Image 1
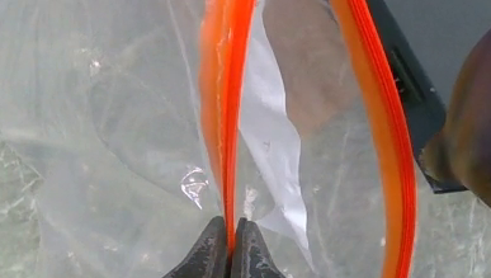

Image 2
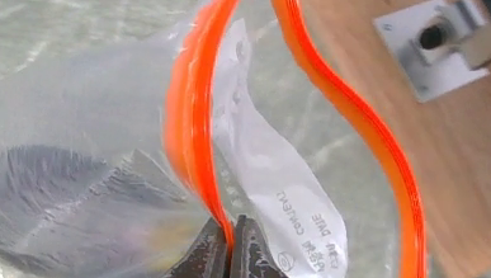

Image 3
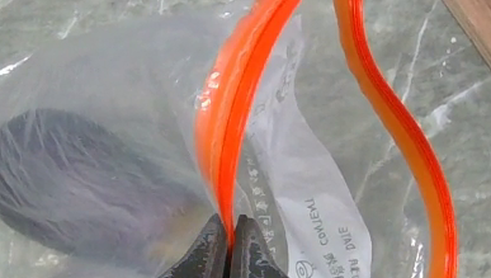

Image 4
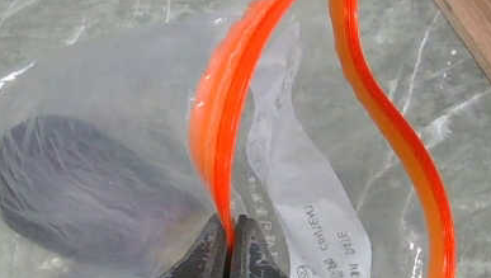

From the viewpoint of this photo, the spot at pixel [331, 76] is 394 millimetres away.
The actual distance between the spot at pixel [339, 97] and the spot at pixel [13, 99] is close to 224 millimetres.
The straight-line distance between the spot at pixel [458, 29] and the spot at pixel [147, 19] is 228 millimetres.
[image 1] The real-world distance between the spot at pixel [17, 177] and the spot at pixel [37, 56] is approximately 102 millimetres.
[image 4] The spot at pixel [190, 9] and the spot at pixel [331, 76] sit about 114 millimetres from each other.
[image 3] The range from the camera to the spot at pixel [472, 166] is 370 millimetres.
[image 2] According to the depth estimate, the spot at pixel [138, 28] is 506 millimetres from the camera.
